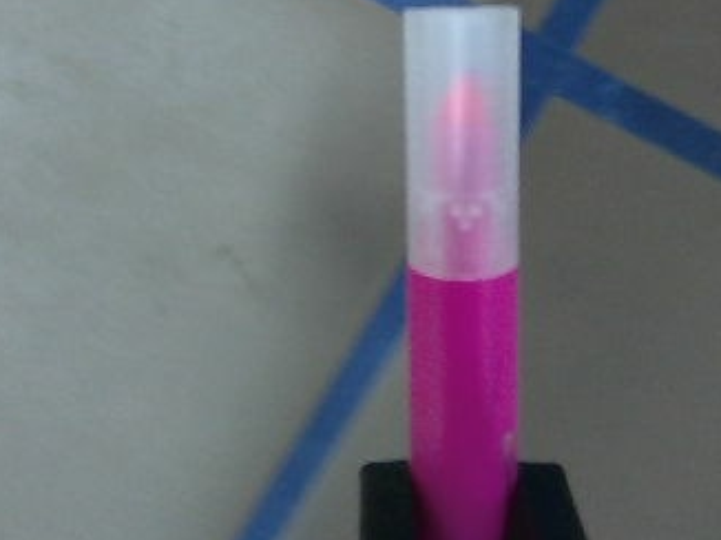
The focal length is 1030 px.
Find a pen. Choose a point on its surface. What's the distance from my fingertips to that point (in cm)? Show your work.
Where the fingertips would meet: pixel (461, 527), depth ≈ 16.0 cm
Pen: pixel (461, 49), depth ≈ 13.4 cm
Ahead = object depth - fingertip depth = 13.4 - 16.0 = -2.6 cm
Right of the fingertips ≈ -0.2 cm
Down from the fingertips ≈ -7.2 cm
Total distance = √(ahead² + right² + down²) = √((-2.6)² + (-0.2)² + (-7.2)²) = 7.7 cm
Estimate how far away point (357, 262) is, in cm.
24.6
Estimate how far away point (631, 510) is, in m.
0.266
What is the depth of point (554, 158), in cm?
24.1
